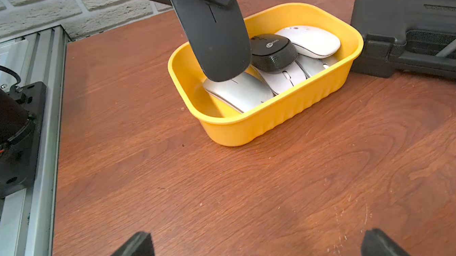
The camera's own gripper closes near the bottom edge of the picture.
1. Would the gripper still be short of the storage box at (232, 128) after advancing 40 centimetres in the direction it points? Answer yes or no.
No.
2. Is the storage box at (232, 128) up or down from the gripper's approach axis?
down
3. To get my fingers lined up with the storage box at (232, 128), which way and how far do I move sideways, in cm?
left 3.1
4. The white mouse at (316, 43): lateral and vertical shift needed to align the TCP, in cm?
right 7.9; up 2.7
